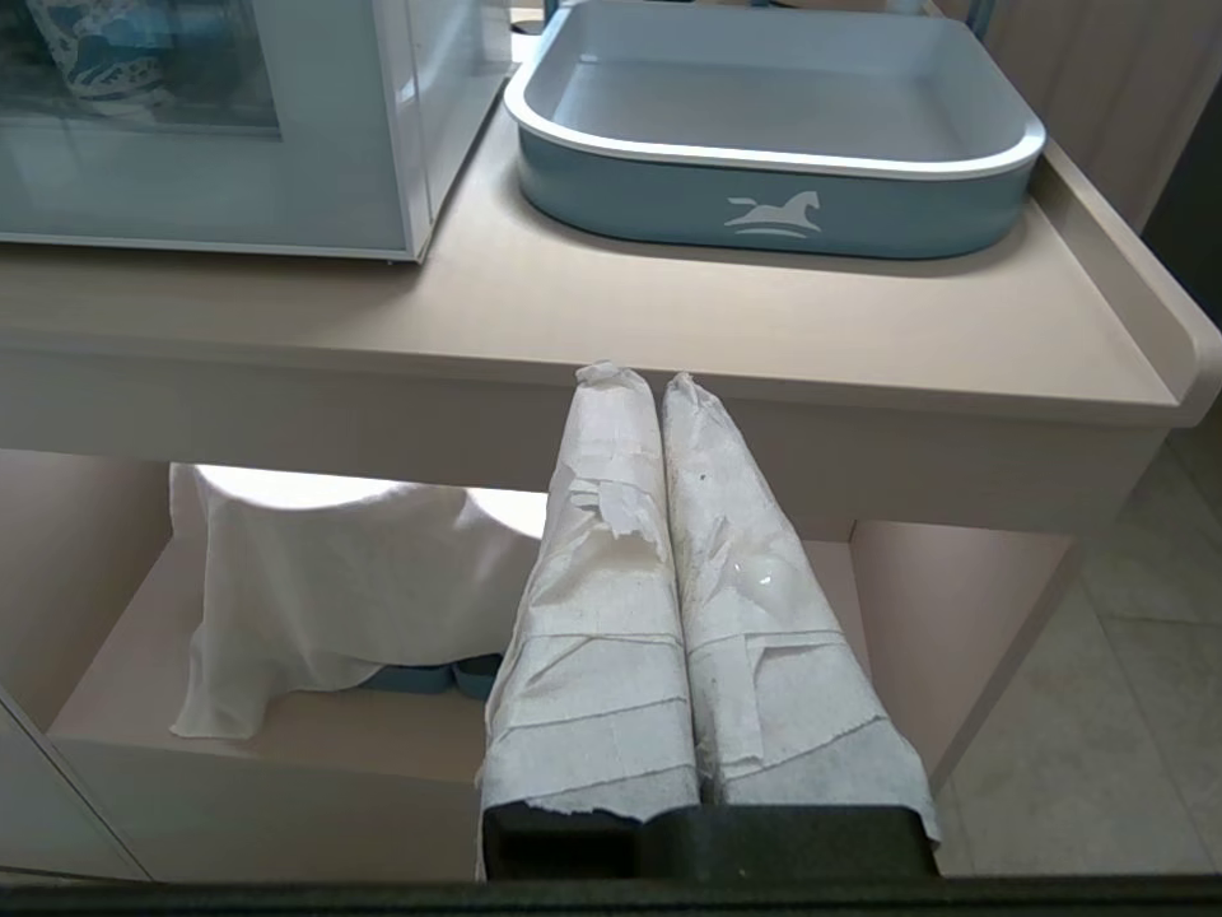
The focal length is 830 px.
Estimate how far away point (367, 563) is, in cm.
72.7
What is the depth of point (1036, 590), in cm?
53.6
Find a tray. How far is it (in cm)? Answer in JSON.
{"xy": [749, 129], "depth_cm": 65.8}
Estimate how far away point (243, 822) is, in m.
0.897
